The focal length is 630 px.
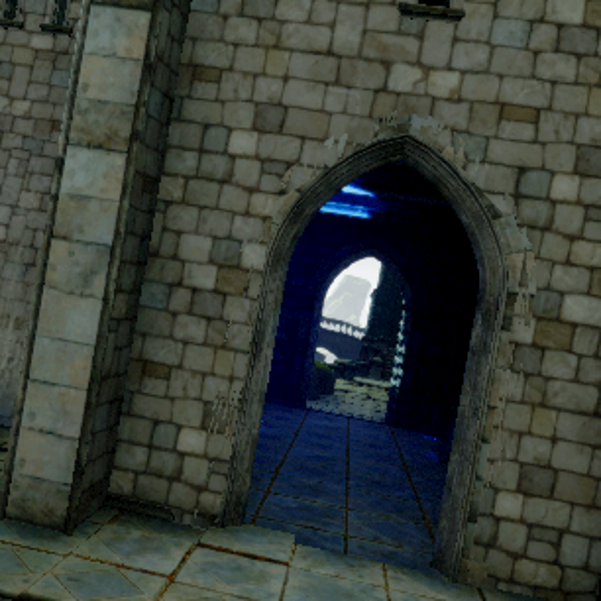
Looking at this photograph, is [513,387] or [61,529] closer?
[61,529]

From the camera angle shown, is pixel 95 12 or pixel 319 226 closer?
pixel 95 12

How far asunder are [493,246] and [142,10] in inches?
186

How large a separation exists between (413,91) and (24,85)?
7583 millimetres

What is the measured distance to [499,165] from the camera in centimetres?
743

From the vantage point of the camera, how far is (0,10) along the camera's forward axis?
457 inches

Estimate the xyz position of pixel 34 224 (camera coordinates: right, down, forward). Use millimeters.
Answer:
(-4743, -1318, 10955)

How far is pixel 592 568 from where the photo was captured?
717 centimetres

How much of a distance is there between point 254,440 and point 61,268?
122 inches

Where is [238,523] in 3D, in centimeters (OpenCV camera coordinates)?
(-79, 280, 773)

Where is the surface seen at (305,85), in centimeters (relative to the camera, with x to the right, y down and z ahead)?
(3, -257, 764)

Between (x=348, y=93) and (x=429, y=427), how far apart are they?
40.5 feet

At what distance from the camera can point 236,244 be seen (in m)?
7.63

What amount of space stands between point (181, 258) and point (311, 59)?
2.85 metres

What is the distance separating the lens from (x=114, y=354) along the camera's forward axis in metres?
7.10

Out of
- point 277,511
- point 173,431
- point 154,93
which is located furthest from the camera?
point 277,511

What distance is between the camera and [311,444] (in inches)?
535

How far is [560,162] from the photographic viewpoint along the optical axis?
24.2ft

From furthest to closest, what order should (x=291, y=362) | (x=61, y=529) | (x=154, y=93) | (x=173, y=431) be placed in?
(x=291, y=362) > (x=173, y=431) > (x=154, y=93) > (x=61, y=529)

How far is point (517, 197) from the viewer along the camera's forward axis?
24.3ft

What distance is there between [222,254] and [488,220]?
3143mm

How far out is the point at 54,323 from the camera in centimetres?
669

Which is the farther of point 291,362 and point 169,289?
point 291,362
